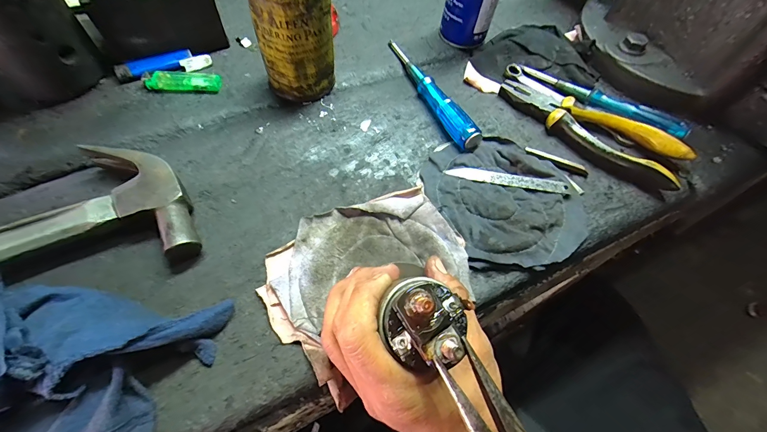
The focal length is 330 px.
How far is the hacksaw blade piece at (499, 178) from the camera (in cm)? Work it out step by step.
Opposite edges: (446, 170), (568, 189)
True size across the line of sight ≈ 12.3 cm
Apparent size = √((568 - 446)² + (189 - 170)²) = 123 px
Depth = focal length × true size / apparent size = 330 × 12.3 / 123 = 33.0 cm
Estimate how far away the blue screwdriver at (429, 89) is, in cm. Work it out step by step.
Opposite edges: (389, 41), (476, 147)
True size across the line of sight ≈ 15.9 cm
Apparent size = √((476 - 389)² + (147 - 41)²) = 137 px
Depth = focal length × true size / apparent size = 330 × 15.9 / 137 = 38.3 cm
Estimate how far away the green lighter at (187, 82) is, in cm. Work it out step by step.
Opposite edges: (143, 80), (222, 83)
True size across the line of sight ≈ 8.8 cm
Apparent size = √((222 - 143)² + (83 - 80)²) = 79 px
Depth = focal length × true size / apparent size = 330 × 8.8 / 79 = 36.8 cm
